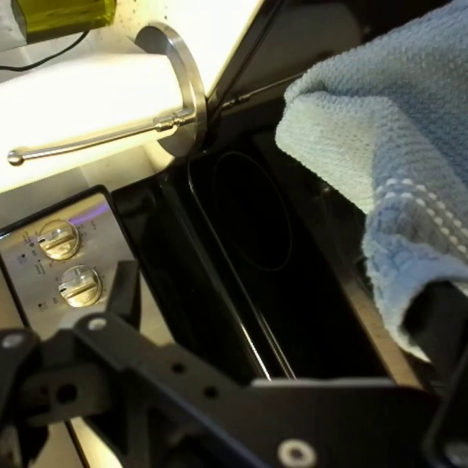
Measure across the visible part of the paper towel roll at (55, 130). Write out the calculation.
True span ≈ 11.6 cm
Edge pixels: (36, 71), (69, 169)
Span in the image = √((69 − 36)² + (169 − 71)²) = 103 px
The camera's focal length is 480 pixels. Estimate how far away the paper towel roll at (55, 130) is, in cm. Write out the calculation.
Distance from the camera = focal length × true span / span in the image = 480 × 11.6 / 103 = 54.1 cm
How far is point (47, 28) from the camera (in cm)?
65.3
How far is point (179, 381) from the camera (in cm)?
8.9
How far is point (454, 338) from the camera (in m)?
0.128
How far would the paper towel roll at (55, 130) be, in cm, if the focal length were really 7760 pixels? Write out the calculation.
Distance from the camera = focal length × true span / span in the image = 7760 × 11.6 / 103 = 873.9 cm
